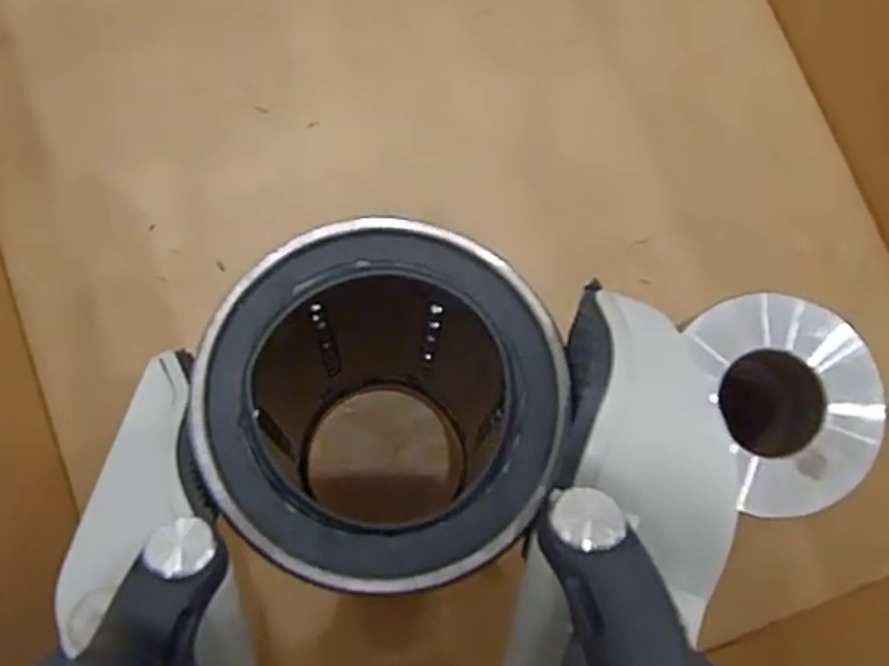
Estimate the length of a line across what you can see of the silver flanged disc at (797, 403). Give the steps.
Actual span: about 3.7 cm
Endpoints: (764, 292), (828, 505)
Span in pixels = sqrt((828 - 764)^2 + (505 - 292)^2) = 222 px
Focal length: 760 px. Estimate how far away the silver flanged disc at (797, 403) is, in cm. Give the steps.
Depth = focal length * actual span / span in pixels = 760 * 3.7 / 222 = 12.7 cm
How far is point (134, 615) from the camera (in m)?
0.081
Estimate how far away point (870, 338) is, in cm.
17.3
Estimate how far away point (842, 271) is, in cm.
17.5
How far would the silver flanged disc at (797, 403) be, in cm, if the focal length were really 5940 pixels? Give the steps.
Depth = focal length * actual span / span in pixels = 5940 * 3.7 / 222 = 99.0 cm
